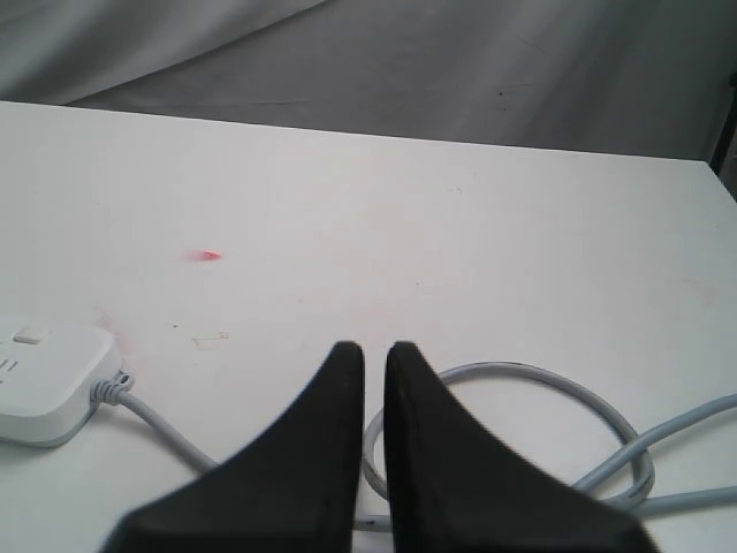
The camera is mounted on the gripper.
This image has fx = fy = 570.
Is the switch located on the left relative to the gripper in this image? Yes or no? Yes.
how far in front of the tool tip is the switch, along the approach About 8.0 inches.
